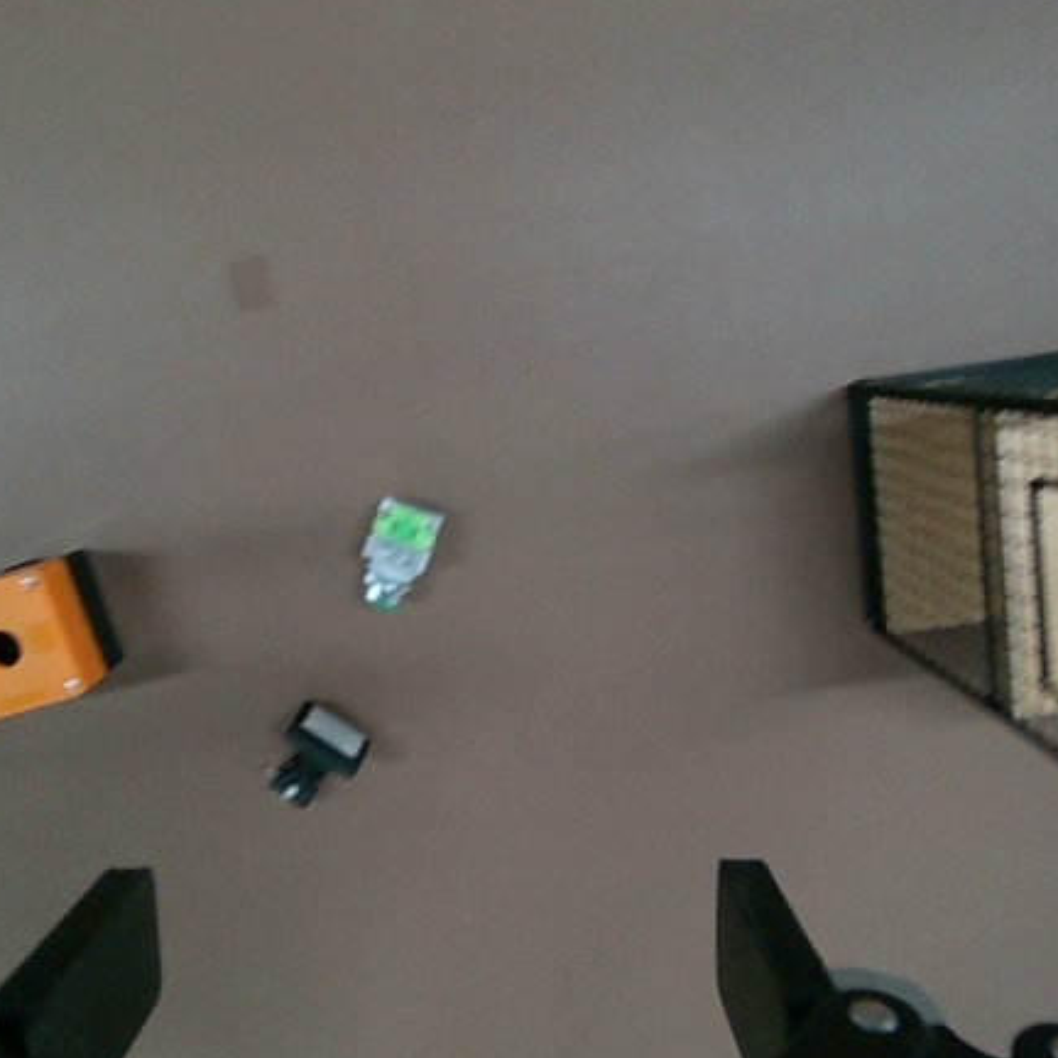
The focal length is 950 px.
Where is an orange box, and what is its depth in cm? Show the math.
Pixel: (23, 640)
Endpoints: (0, 573), (47, 704)
Size in pixels = sqrt((47 - 0)**2 + (704 - 573)**2) = 139 px
Physical size ~ 8.0 cm
Distance = focal length * physical size / size in pixels = 950 * 8.0 / 139 = 54.7 cm
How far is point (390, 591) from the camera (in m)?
0.579
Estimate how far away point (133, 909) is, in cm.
14.0
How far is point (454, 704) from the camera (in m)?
0.613
